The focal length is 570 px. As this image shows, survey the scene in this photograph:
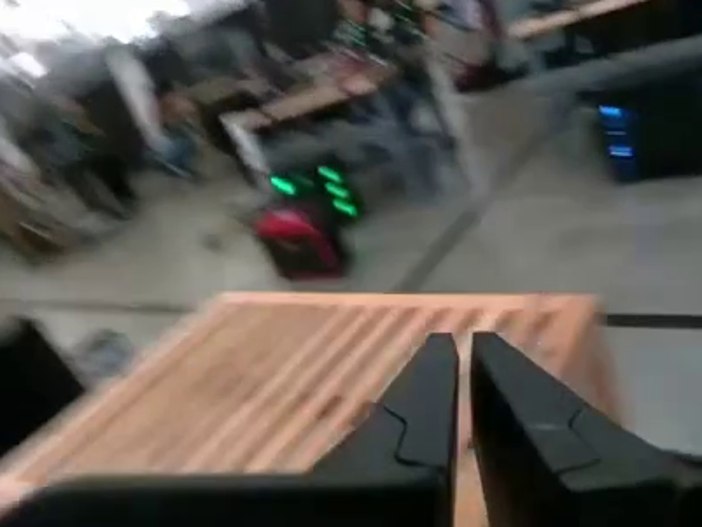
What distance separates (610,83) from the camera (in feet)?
7.719

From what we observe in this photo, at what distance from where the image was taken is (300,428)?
33.1cm

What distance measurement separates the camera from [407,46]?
254.3 cm

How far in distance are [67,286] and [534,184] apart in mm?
2992

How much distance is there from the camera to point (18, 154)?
4.131 m

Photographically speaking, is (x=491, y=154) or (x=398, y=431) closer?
(x=398, y=431)

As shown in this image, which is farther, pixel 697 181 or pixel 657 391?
pixel 697 181

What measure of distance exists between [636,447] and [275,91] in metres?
2.851

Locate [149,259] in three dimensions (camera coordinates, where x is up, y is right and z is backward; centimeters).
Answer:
(2.0, -125.6, -372.6)

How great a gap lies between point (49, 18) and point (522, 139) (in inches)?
122.25

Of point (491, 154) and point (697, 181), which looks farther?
point (491, 154)

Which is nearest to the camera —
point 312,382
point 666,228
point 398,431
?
point 398,431

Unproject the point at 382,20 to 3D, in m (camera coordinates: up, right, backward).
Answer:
(1.060, 0.143, -2.476)

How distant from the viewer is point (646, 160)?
243.3 cm

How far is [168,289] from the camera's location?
10.476ft

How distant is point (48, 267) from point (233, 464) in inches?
181.11

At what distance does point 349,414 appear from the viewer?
32.3 centimetres

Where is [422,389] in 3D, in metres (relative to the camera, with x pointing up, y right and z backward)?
(-0.018, 0.010, -0.078)

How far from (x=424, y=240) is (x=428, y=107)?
973 mm

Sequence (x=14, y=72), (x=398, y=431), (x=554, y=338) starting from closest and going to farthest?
(x=398, y=431)
(x=554, y=338)
(x=14, y=72)

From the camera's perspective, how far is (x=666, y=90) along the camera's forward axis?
89.24 inches

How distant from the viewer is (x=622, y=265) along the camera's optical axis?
192.9 cm

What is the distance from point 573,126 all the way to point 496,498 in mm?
3600
